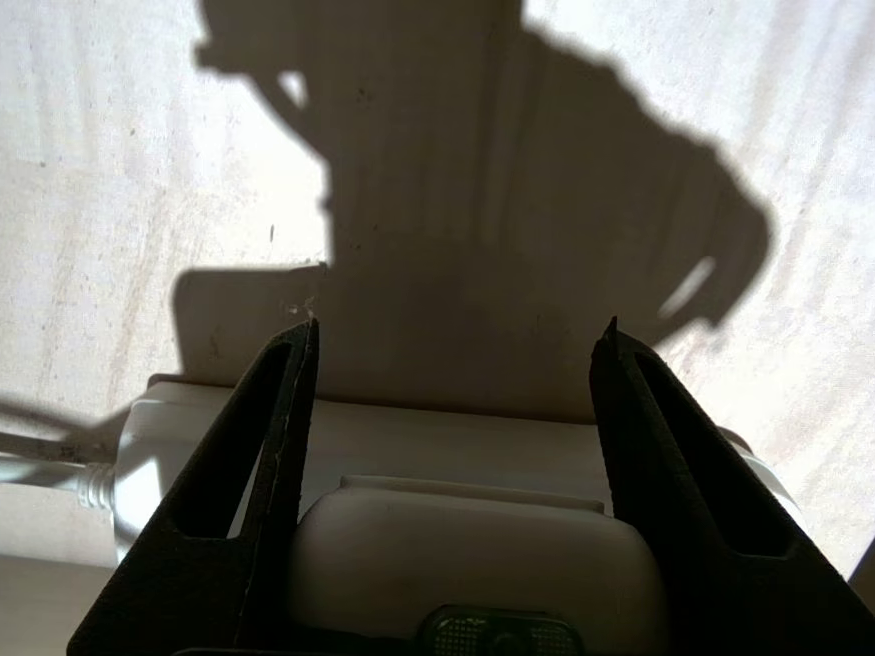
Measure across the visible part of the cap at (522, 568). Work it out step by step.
Actual size ≈ 4.5 cm
Endpoints: (293, 550), (659, 579)
Apparent size = √((659 - 293)² + (579 - 550)²) = 367 px
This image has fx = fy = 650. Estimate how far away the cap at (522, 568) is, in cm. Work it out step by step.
Depth = focal length × actual size / apparent size = 650 × 4.5 / 367 = 8.0 cm
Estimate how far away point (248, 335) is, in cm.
16.3
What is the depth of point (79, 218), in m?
0.149
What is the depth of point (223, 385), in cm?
17.2
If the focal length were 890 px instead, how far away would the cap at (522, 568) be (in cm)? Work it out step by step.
Depth = focal length × actual size / apparent size = 890 × 4.5 / 367 = 10.9 cm
